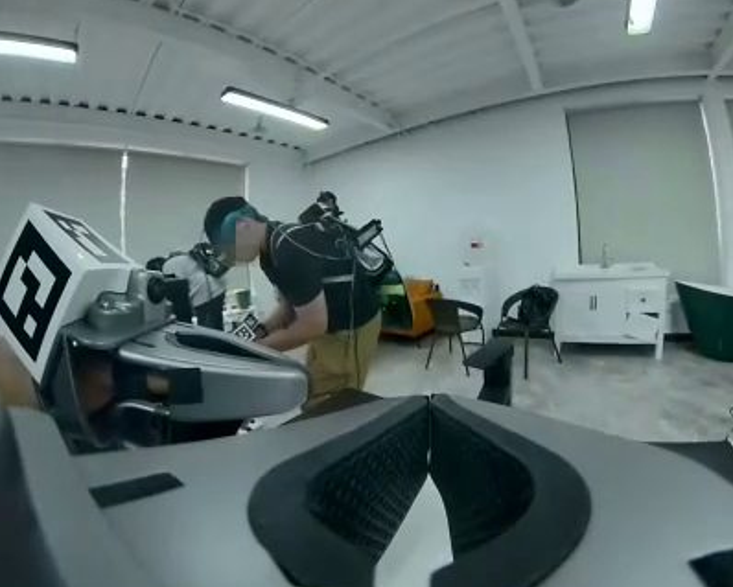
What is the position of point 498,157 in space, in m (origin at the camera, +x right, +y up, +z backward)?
(1.429, 1.535, -2.649)

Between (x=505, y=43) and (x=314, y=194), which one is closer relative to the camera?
(x=505, y=43)

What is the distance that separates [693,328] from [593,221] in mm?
1442

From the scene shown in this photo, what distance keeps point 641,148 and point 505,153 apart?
1.507 m

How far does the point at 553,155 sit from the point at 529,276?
53.95 inches

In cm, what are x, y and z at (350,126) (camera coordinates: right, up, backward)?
(-32.1, 239.8, -368.3)

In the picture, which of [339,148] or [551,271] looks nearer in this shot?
[551,271]

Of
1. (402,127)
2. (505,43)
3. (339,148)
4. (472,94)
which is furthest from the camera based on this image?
(339,148)

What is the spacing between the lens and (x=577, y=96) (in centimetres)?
193.6

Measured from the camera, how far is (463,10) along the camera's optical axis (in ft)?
4.406

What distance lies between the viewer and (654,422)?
3.367ft

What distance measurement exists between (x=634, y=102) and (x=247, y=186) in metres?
5.140

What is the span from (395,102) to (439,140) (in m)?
0.731

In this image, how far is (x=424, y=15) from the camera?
1.487m

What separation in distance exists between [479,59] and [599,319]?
2.701 meters

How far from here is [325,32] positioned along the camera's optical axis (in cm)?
173.0

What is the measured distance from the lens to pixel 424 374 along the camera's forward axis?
2.431m

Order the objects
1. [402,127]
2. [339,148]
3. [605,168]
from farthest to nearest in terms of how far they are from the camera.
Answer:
[339,148] > [402,127] > [605,168]

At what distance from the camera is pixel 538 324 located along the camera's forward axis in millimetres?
1980

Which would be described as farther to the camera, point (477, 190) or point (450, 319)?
point (477, 190)

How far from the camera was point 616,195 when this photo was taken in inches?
77.74

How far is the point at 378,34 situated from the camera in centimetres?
174.0

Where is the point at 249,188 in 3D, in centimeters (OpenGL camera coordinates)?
(-184.0, 154.2, -412.0)
